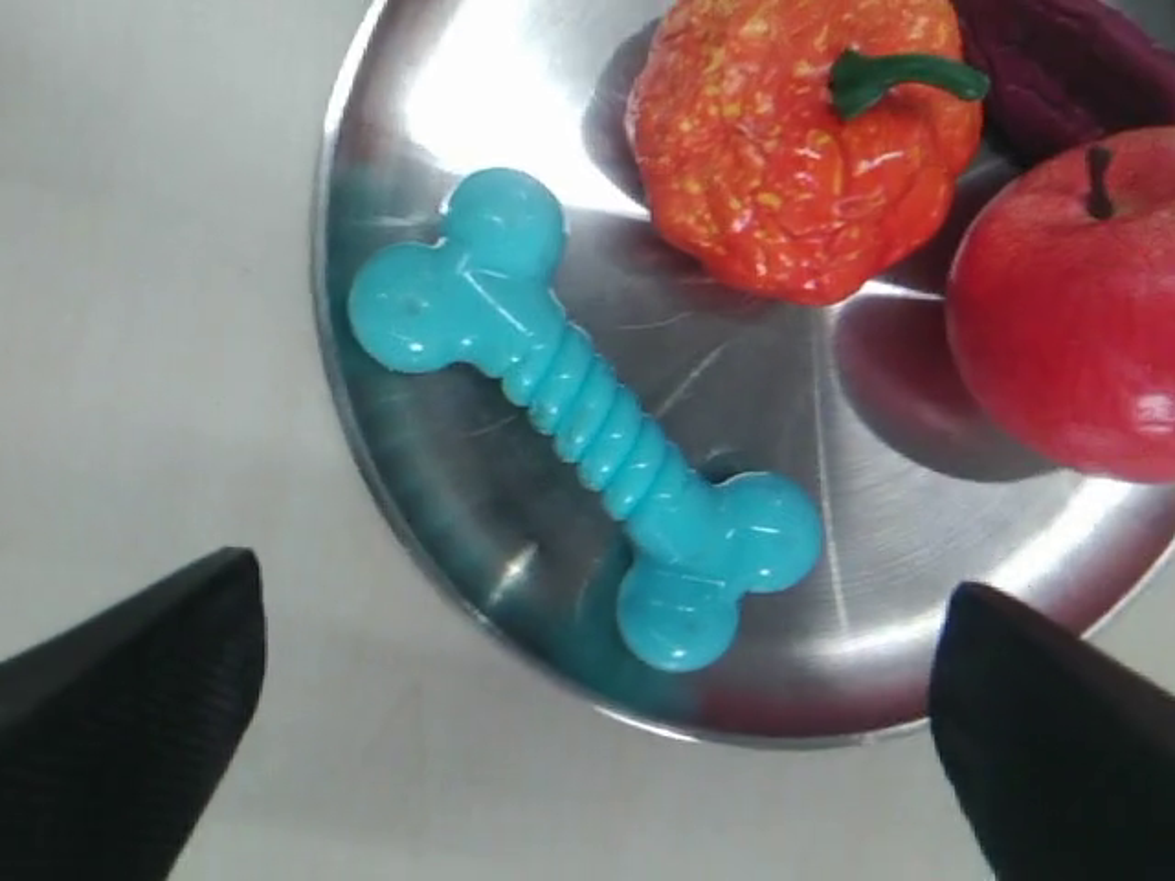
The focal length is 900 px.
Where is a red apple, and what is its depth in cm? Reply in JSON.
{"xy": [1062, 274], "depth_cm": 20.0}
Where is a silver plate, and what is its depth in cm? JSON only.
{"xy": [841, 399], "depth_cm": 25.6}
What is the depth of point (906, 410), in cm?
25.9
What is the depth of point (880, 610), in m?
0.263
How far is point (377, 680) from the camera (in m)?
0.247
